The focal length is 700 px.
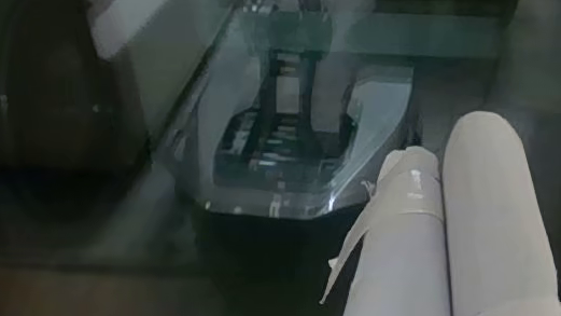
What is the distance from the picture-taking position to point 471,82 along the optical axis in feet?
2.339

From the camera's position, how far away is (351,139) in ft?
2.605

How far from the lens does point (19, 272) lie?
41.64 inches

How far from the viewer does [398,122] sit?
2.503 ft

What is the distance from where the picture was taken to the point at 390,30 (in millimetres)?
704

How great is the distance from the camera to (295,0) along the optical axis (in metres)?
0.713

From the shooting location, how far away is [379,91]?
0.749 metres
